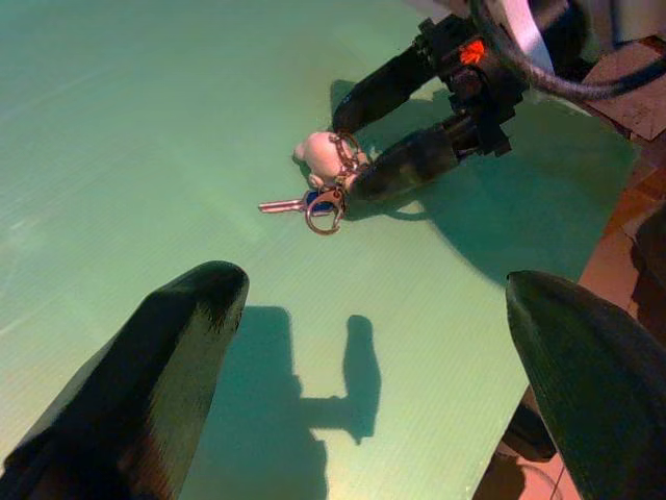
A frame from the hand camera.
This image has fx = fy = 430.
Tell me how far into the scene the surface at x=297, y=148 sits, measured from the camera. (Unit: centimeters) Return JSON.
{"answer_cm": 27.6}
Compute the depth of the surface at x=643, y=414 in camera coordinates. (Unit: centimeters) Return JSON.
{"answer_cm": 6.1}
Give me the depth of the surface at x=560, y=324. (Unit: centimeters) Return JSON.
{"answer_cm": 8.0}
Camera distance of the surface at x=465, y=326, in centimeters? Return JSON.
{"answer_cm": 24.4}
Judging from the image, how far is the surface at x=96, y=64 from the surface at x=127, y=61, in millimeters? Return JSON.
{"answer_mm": 20}
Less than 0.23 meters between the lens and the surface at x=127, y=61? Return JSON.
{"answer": false}
